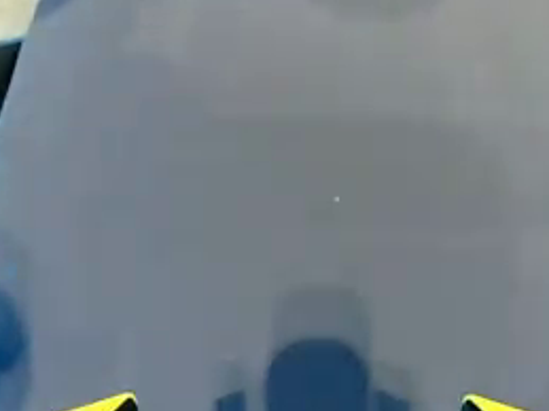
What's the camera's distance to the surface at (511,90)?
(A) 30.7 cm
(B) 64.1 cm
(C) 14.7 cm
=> (A)
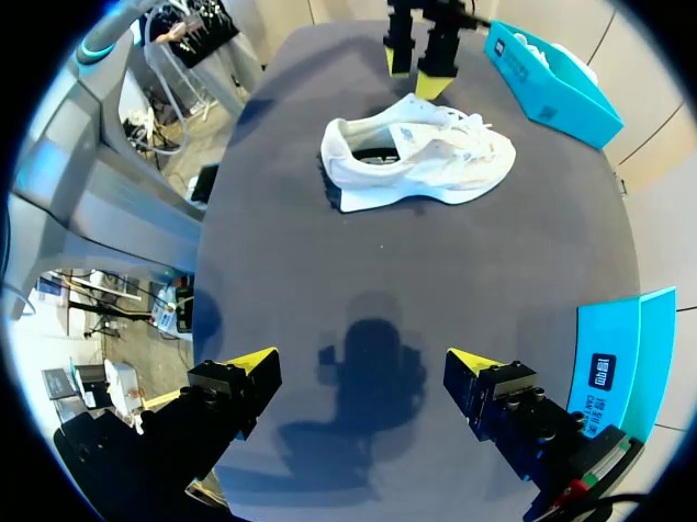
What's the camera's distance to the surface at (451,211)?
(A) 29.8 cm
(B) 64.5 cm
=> (A)
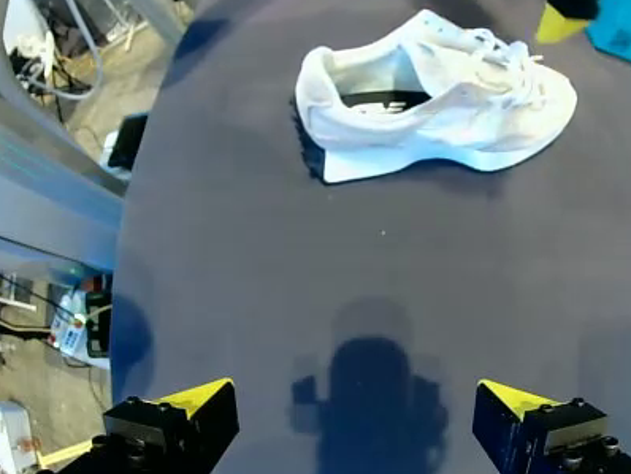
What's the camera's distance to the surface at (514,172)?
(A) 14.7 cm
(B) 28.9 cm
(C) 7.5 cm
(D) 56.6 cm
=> (B)
